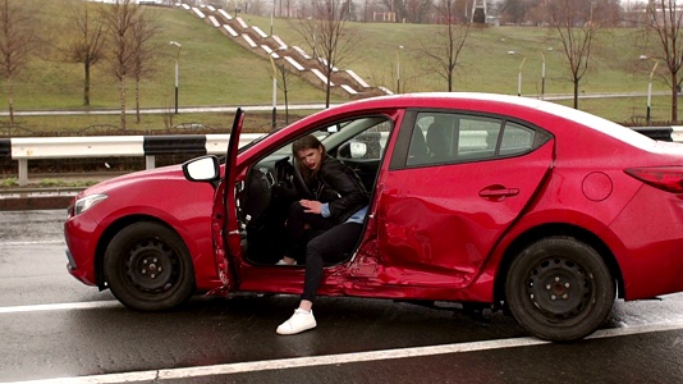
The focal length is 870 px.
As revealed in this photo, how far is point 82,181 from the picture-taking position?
51.1 feet

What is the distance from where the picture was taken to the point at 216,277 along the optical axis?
20.3ft

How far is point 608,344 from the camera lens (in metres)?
5.60

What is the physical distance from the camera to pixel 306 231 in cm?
632

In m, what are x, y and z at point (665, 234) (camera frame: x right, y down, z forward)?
(2.02, 0.27, 5.43)

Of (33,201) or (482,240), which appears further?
(33,201)

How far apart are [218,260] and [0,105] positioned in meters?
58.0

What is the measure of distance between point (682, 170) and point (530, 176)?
3.11 feet

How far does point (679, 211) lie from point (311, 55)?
2927 inches

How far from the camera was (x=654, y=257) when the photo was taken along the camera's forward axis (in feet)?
17.8

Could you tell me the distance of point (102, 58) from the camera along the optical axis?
6462 centimetres

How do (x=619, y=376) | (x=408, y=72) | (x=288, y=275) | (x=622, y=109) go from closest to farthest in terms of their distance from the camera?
(x=619, y=376) < (x=288, y=275) < (x=622, y=109) < (x=408, y=72)

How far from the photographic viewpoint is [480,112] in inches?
230

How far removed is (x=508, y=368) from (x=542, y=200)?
1.10 meters

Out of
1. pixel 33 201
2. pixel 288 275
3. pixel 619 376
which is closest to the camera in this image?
pixel 619 376

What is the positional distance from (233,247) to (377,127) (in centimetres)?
141

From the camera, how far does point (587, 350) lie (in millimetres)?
5496

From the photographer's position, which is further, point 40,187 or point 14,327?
point 40,187

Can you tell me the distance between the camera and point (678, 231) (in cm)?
544

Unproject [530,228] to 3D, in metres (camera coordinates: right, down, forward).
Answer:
(1.21, 0.23, 5.57)

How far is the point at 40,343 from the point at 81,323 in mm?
498

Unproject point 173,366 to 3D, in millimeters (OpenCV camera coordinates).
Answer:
(-1019, 1057, 5292)

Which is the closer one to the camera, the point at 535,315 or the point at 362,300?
the point at 535,315
